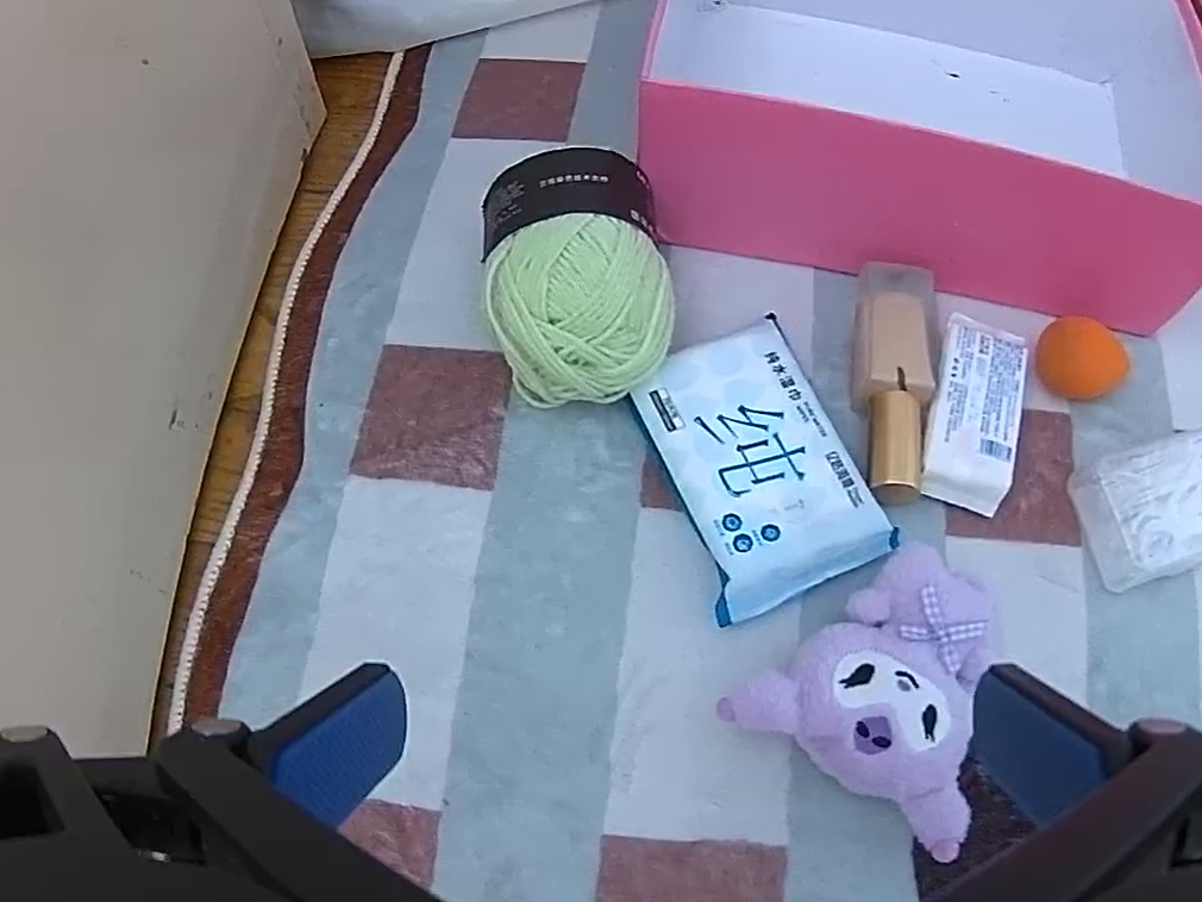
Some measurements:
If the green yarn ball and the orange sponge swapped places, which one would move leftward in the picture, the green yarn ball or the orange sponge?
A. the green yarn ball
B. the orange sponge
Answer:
B. the orange sponge
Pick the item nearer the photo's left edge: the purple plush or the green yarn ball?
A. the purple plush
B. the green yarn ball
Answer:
B. the green yarn ball
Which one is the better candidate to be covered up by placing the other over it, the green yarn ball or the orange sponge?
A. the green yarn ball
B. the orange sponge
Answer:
B. the orange sponge
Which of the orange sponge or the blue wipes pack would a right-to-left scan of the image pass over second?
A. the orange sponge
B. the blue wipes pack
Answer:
B. the blue wipes pack
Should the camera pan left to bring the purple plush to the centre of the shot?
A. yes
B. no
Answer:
B. no
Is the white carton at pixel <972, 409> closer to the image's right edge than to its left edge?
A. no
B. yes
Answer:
B. yes
